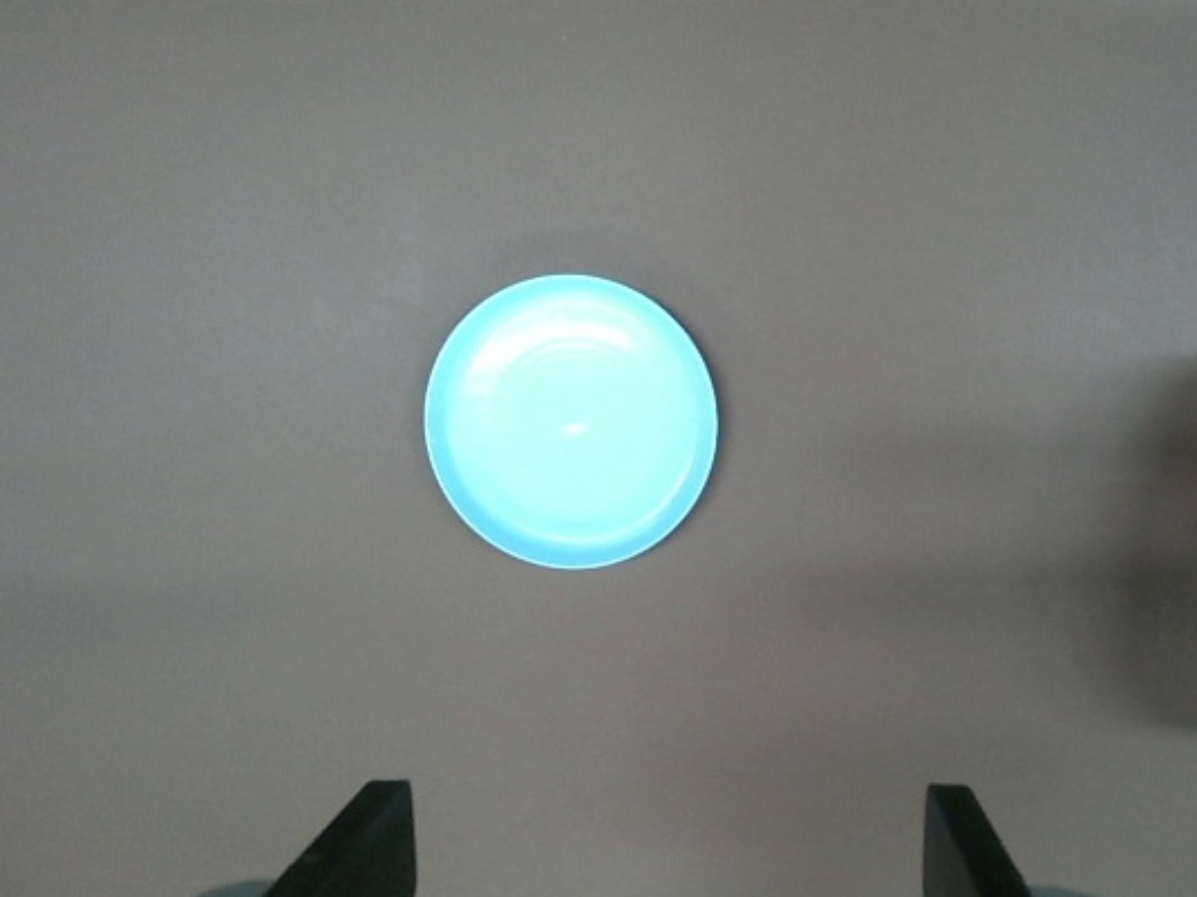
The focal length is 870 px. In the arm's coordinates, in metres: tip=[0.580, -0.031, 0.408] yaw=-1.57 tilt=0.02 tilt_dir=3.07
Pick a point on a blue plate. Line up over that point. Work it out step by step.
Blue plate: pixel (569, 421)
Where the gripper would land: (709, 531)
Error right in the image ≈ -0.089 m
Error up in the image ≈ 0.074 m
Image right, in the arm's axes = (cos(yaw), sin(yaw)) = (cos(-1.57), sin(-1.57)) = (0.001, -1.000)
Image up, in the arm's axes = (-sin(yaw), cos(yaw)) = (1.000, 0.001)
Move = error right × image right + error up × image up = -0.089 × (0.001, -1.000) + 0.074 × (1.000, 0.001) = (0.074, 0.089) m
Target = tip + move = (0.580, -0.031) + (0.074, 0.089) = (0.654, 0.058) m
Distance to move = √(0.074² + 0.089²) = 0.116 m
Lined up before the move (within 0.02 m)? 0.116 ≥ 0.02, so no
